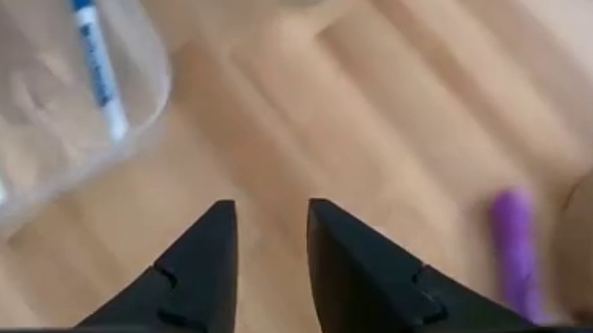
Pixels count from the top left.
Prompt: how far away is the spot at (573, 2) from the camera in this shot
Answer in cm. Roughly is fine. Tell me briefly.
Response: About 34 cm.

Prompt: What's the as-the-crow-flies distance from the spot at (227, 316) to the spot at (101, 319) in cm? Roughly is fine. Tell me briefly.
Response: Roughly 3 cm.

Prompt: What is the depth value of the spot at (227, 316) in cm? Roughly is fine. Tell me briefly.
Response: Estimated at 8 cm.

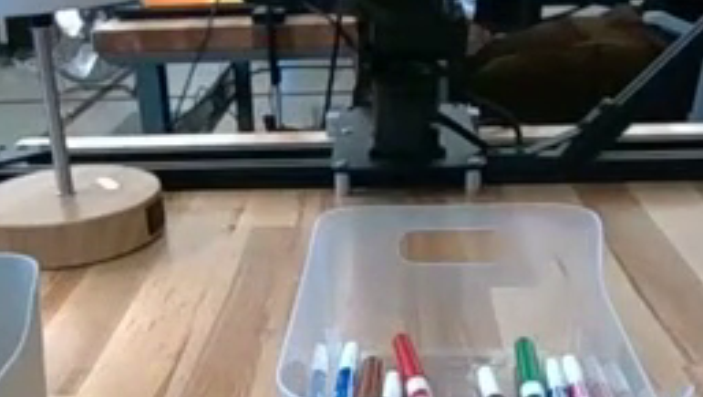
Prompt: how far away is the spot at (206, 316) from the camera in this shot
Answer in cm. Roughly is fine. Tell me briefly.
Response: About 52 cm.

Prompt: What's the as-the-crow-flies distance from the spot at (652, 236) to the spot at (203, 31) in cm? Roughly is fine. Tell me briefly.
Response: Roughly 123 cm.

Prompt: What is the depth value of the spot at (619, 286) in cm? Roughly is fine. Tell me briefly.
Response: Estimated at 54 cm.

